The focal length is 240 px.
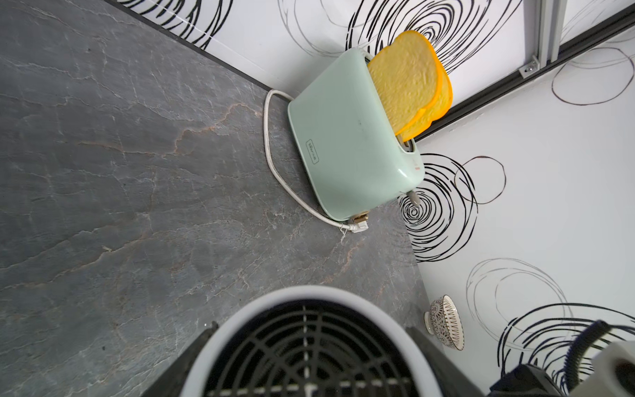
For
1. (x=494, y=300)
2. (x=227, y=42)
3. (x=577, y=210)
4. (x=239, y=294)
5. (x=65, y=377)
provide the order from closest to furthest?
(x=65, y=377), (x=239, y=294), (x=227, y=42), (x=577, y=210), (x=494, y=300)

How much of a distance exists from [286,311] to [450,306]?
2.249 ft

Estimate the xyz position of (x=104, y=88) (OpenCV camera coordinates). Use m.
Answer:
(-0.213, -0.103, 0.229)

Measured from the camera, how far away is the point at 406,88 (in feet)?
1.07

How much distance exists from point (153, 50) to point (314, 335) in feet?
1.18

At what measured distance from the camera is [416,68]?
315 mm

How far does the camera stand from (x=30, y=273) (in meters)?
0.15

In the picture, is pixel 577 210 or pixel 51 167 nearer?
pixel 51 167

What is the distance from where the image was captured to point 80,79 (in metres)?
0.22

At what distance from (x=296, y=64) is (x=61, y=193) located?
15.45 inches

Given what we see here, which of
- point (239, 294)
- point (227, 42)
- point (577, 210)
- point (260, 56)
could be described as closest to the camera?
point (239, 294)

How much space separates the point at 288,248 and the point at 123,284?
19.2 centimetres

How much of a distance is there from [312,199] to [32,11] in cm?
36.4

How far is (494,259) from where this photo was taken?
0.63 meters

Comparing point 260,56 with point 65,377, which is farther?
point 260,56

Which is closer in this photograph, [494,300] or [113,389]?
[113,389]

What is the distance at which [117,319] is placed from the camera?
0.18m

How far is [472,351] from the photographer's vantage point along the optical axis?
2.093 feet

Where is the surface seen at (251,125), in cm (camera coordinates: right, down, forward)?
(-10.4, -10.6, 36.8)

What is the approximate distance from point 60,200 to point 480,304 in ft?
2.71

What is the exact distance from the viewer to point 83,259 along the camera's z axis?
17.6cm

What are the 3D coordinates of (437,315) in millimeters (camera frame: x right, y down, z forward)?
(282, 259, 560)

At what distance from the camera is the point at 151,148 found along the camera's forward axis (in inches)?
9.57
